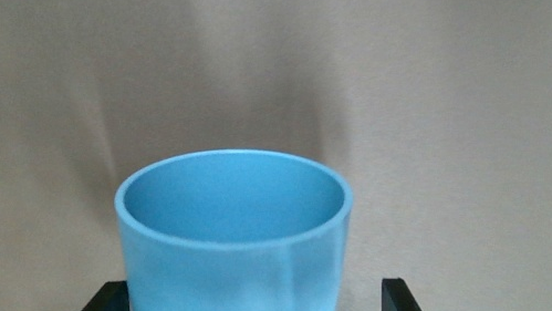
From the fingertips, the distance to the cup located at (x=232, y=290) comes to 1.9 inches.
